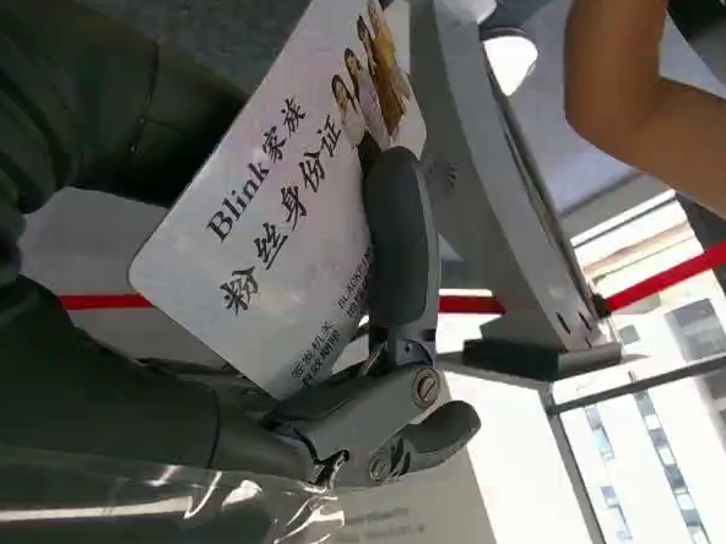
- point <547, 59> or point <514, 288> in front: Point <514, 288>
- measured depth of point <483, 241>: 114 cm
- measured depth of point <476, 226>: 116 cm
